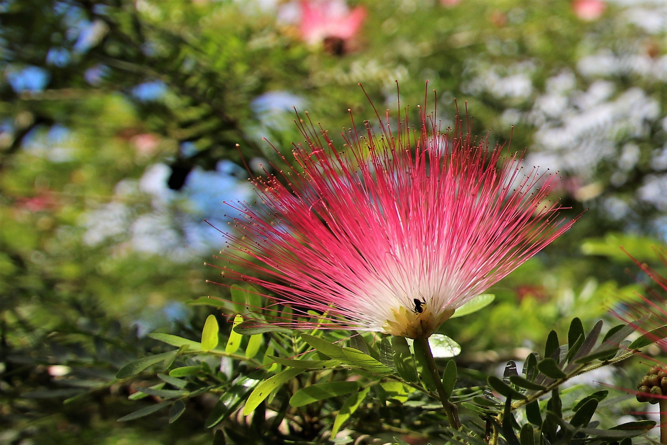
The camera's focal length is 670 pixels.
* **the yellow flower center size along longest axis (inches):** 0.6
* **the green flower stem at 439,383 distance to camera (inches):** 4.6
